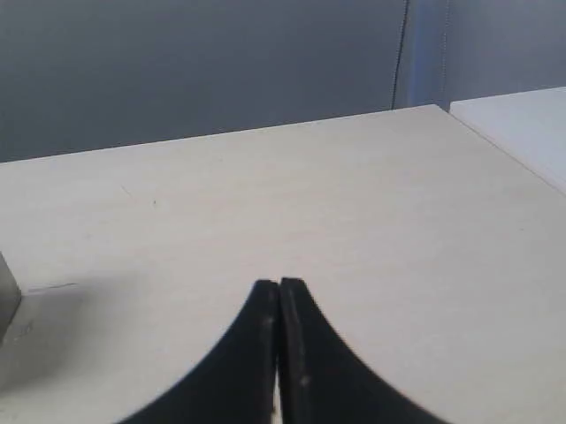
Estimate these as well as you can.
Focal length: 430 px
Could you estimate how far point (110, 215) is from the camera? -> 0.489 metres
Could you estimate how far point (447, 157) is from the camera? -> 0.549 metres
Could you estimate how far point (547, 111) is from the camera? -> 0.625 metres
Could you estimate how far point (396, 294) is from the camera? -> 0.363 metres
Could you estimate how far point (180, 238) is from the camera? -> 0.447 metres
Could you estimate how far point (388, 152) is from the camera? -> 0.573 metres
